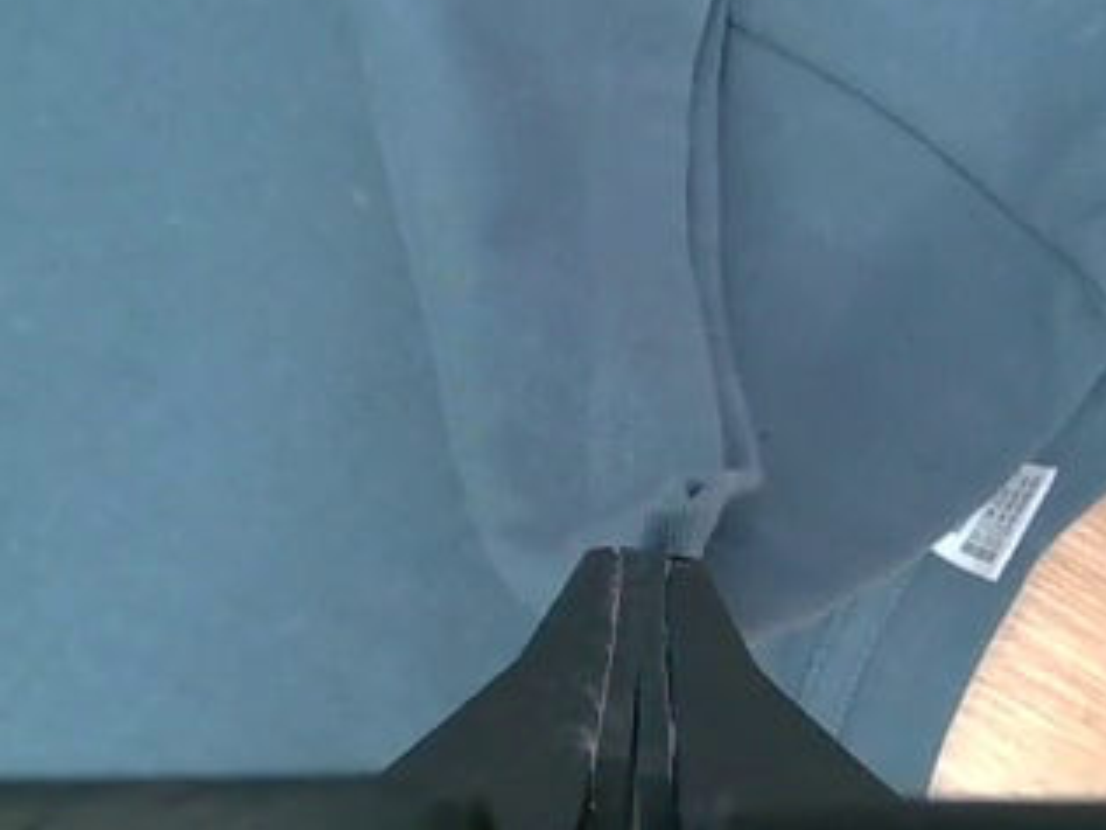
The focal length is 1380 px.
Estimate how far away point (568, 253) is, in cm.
27.2
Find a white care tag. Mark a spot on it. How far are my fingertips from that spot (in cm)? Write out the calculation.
Where the fingertips would meet: pixel (641, 584), depth ~ 14.9 cm
White care tag: pixel (985, 544), depth ~ 28.7 cm
Ahead = object depth - fingertip depth = 28.7 - 14.9 = 13.8 cm
Right of the fingertips ~ 6.9 cm
Down from the fingertips ~ 0.8 cm
Straight-line distance = sqrt(ahead**2 + right**2 + down**2) = sqrt(13.8**2 + 6.9**2 + 0.8**2) = 15.4 cm
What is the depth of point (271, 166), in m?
0.298
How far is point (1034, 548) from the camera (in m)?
0.286
